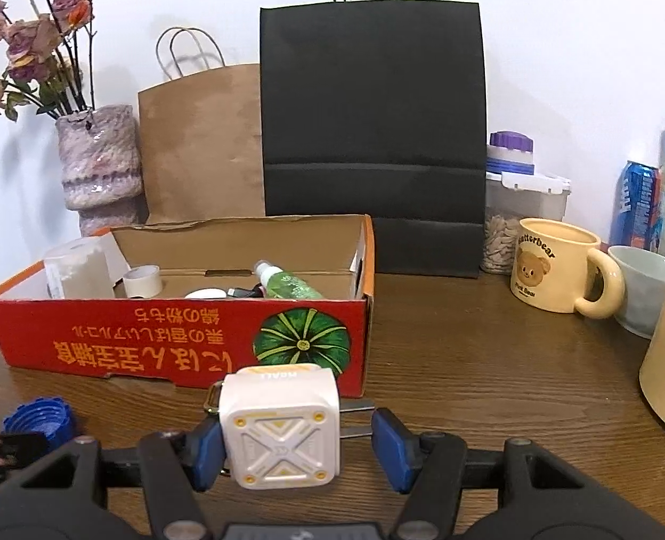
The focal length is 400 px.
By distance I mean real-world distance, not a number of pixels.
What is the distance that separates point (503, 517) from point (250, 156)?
497mm

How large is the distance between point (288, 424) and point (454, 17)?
0.434 metres

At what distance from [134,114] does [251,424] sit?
60.9 centimetres

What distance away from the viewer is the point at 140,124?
527 millimetres

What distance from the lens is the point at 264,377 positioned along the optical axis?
0.428 ft

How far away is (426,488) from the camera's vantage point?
6.7 cm

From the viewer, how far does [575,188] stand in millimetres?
499

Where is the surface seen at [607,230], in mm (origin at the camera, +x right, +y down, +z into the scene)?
(428, -76, 507)

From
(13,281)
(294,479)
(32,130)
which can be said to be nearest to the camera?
(294,479)

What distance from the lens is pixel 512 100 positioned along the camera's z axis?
47.5 cm

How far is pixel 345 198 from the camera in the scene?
1.464 ft

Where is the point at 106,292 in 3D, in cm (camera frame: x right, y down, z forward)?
(-22.5, 1.7, 35.2)

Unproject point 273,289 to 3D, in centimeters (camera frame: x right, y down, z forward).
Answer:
(-4.7, 1.6, 31.7)

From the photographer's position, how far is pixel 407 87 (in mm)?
395

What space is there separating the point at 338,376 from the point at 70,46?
535mm

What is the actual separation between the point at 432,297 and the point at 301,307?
0.211 m

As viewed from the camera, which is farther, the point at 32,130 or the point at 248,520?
the point at 32,130

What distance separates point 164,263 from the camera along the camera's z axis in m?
0.466

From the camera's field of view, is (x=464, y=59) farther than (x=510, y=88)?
No

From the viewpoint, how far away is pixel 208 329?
0.757ft

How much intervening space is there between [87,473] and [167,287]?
0.394 m

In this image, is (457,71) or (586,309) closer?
(586,309)

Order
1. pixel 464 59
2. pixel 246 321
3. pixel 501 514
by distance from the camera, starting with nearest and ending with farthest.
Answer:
pixel 501 514 → pixel 246 321 → pixel 464 59
